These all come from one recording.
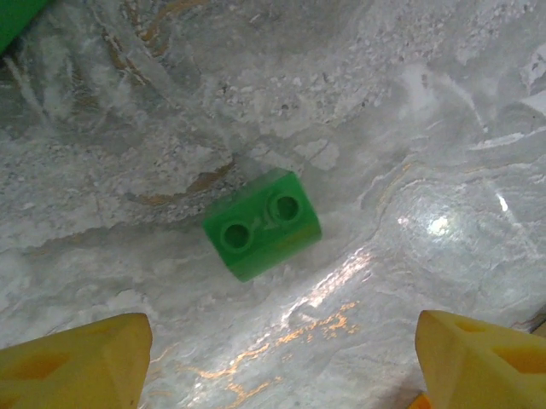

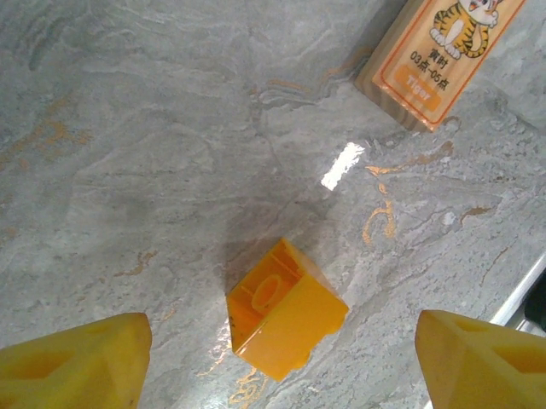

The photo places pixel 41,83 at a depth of 9.6 cm.
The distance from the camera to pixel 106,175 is 10.5 cm.
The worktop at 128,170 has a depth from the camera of 10.6 cm.
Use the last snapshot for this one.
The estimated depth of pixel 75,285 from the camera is 11.2 cm.
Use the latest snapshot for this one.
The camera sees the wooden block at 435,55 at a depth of 10.3 cm.
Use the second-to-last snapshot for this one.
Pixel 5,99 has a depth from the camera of 10.8 cm.
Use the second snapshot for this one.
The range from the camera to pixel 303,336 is 9.8 cm.
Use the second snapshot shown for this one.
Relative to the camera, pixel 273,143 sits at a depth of 11.3 cm.
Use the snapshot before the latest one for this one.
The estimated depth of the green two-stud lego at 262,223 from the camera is 9.7 cm.
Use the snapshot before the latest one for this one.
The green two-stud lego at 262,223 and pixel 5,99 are 9.4 cm apart.
